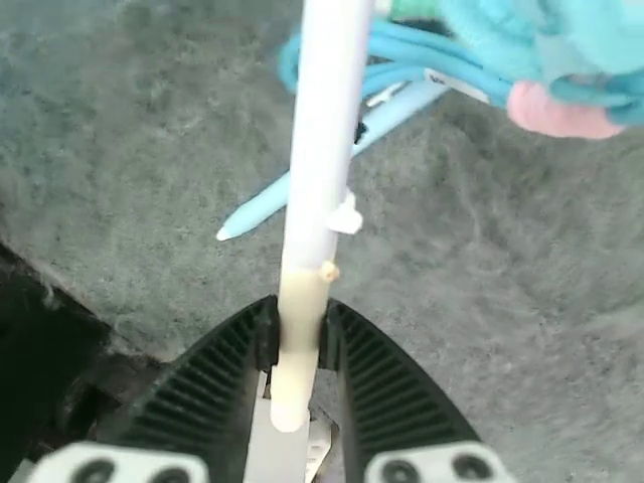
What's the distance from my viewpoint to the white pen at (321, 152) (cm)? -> roughly 10.3 centimeters
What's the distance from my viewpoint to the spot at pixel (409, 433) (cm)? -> roughly 8.6 centimeters
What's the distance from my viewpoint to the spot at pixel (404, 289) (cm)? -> roughly 22.5 centimeters
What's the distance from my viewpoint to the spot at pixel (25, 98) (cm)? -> roughly 18.7 centimeters
